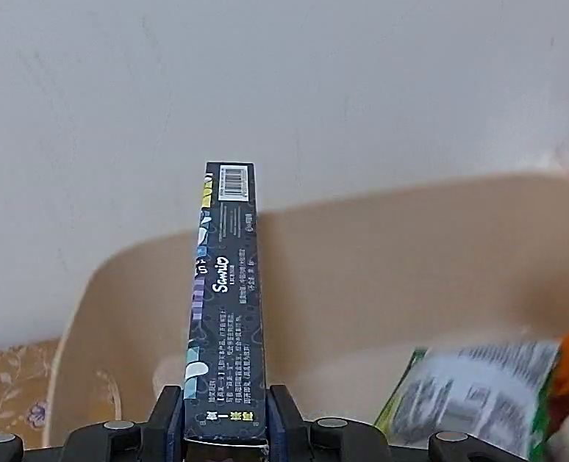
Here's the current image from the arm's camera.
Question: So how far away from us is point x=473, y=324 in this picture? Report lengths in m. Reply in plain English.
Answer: It's roughly 0.360 m from the lens.

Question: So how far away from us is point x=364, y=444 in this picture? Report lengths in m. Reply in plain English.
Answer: It's roughly 0.096 m from the lens.

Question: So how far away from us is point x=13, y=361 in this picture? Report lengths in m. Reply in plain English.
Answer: It's roughly 0.396 m from the lens.

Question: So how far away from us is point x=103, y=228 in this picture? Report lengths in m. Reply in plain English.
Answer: It's roughly 0.408 m from the lens.

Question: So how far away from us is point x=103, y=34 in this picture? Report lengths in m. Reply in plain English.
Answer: It's roughly 0.348 m from the lens.

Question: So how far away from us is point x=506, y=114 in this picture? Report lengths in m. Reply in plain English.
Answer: It's roughly 0.444 m from the lens.

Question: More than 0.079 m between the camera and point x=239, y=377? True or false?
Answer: true

